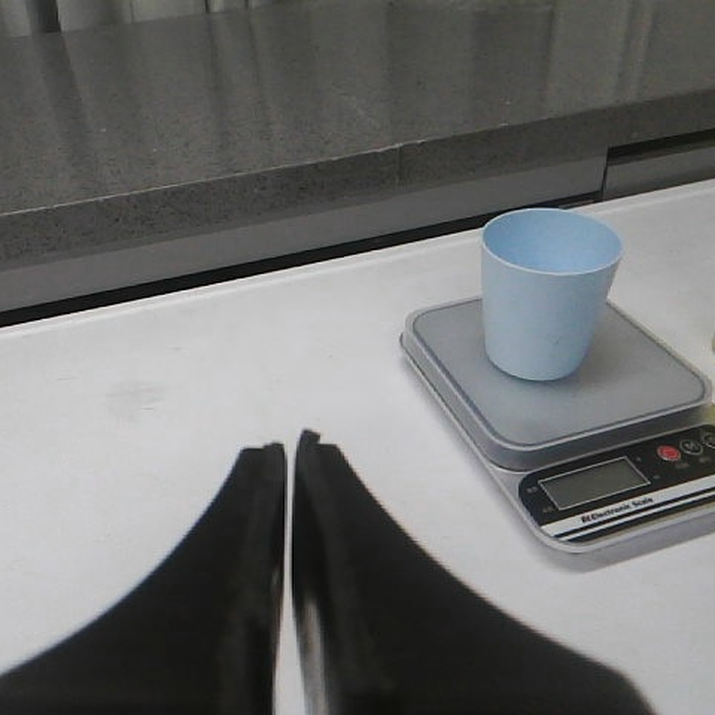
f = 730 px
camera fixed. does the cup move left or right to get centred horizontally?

left

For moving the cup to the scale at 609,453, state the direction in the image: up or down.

down

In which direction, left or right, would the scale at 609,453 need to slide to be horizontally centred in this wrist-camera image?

left

